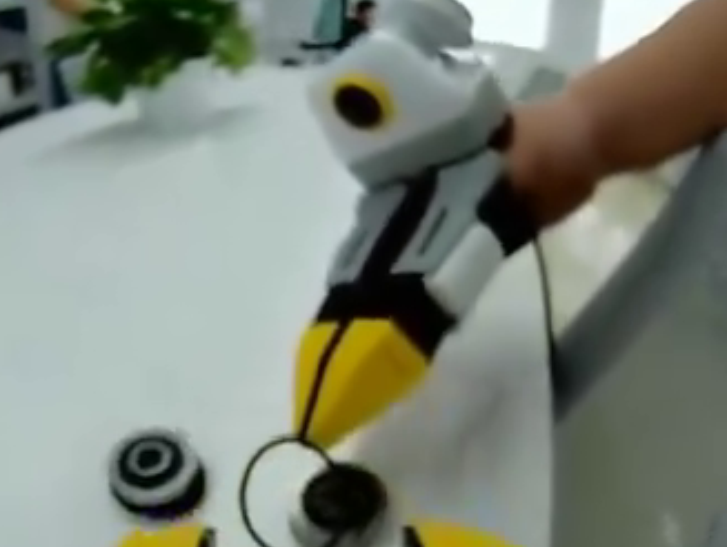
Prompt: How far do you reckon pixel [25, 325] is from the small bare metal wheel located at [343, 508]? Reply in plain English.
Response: The distance is about 26.6 centimeters.

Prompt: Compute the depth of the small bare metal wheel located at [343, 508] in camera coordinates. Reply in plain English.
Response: The camera is 17.2 centimeters from the small bare metal wheel located at [343, 508].

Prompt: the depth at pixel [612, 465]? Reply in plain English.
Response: The camera is 127.9 centimeters from pixel [612, 465].

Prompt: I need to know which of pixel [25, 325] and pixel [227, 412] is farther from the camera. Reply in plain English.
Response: Pixel [25, 325] lies farther out.

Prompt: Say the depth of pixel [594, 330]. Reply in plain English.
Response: The depth is 27.8 centimeters.

